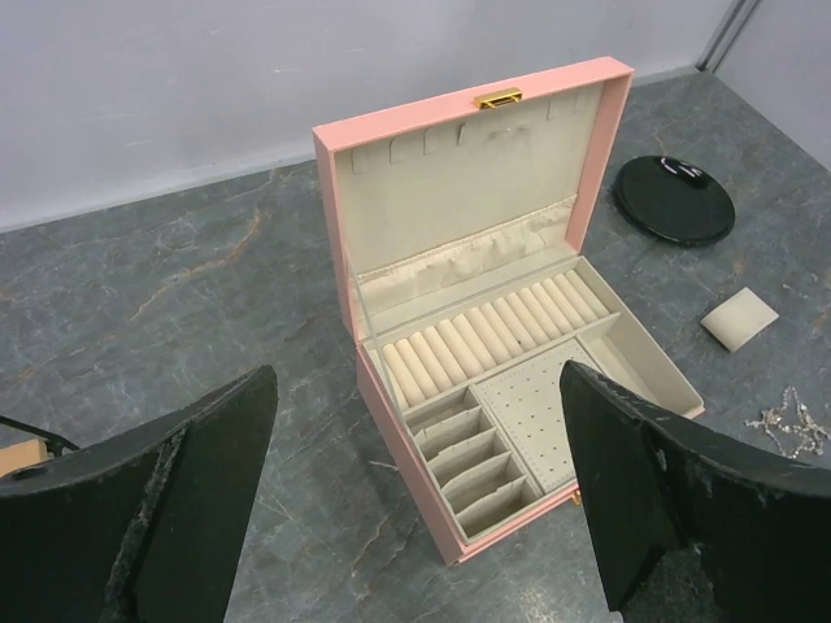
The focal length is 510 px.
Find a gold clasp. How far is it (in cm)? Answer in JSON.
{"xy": [507, 96], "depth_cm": 31.3}
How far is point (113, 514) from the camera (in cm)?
7.1
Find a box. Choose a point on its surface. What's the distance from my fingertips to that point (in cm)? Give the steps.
Where the fingertips would meet: pixel (417, 376), depth ≈ 14.9 cm
Box: pixel (460, 195), depth ≈ 37.7 cm
Forward = object depth - fingertip depth = 37.7 - 14.9 = 22.8 cm
Right of the fingertips ≈ 2.9 cm
Down from the fingertips ≈ -10.6 cm
Total distance = √(forward² + right² + down²) = √(22.8² + 2.9² + (-10.6)²) = 25.3 cm
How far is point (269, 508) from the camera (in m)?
0.406
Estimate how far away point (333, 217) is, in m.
0.321
